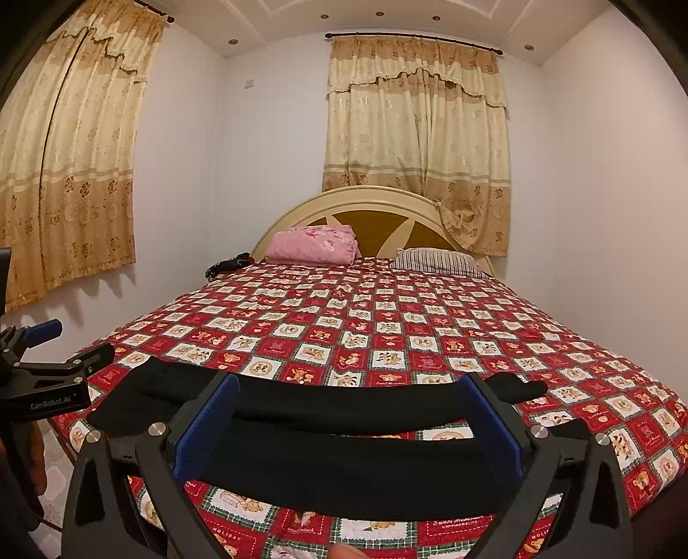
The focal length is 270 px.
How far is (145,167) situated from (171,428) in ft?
6.680

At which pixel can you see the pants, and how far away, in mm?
(344, 469), 279 mm

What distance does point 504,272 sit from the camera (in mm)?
1831

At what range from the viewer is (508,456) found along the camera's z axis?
63 mm

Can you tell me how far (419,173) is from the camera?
180.3 cm

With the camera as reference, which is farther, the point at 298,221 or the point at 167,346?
the point at 298,221

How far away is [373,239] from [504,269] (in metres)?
1.076

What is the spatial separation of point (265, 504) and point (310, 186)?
2061 millimetres

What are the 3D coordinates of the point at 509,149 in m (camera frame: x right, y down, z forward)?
(1.298, -1.169, 1.577)

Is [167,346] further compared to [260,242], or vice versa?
[260,242]

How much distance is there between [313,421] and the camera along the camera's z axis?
0.371 m

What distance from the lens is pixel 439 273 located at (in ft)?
5.064

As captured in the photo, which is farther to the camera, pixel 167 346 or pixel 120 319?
pixel 120 319

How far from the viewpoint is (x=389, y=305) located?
0.977 meters

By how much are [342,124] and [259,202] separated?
930 mm

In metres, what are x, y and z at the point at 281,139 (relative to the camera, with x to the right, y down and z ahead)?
(-0.543, -1.301, 1.881)

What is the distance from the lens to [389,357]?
608 millimetres

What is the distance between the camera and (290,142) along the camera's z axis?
187.9 centimetres
